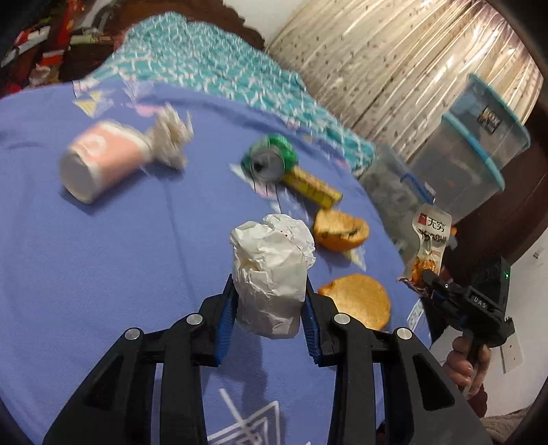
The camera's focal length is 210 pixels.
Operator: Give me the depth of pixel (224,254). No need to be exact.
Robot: From where the picture was taken, pixel (224,254) is about 21 cm away.
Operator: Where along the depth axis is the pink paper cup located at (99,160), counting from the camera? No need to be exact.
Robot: The range from the camera to the pink paper cup located at (99,160) is 13 cm.
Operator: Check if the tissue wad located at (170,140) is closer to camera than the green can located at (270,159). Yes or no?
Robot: Yes
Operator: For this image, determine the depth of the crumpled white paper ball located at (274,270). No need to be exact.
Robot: The crumpled white paper ball located at (274,270) lies at roughly 9 cm from the camera.
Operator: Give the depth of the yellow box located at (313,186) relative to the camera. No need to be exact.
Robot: The camera sees the yellow box located at (313,186) at a depth of 34 cm.
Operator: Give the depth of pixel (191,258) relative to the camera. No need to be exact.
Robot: Pixel (191,258) lies at roughly 18 cm from the camera.
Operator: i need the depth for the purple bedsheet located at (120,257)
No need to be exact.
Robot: The purple bedsheet located at (120,257) appears at a camera distance of 14 cm.
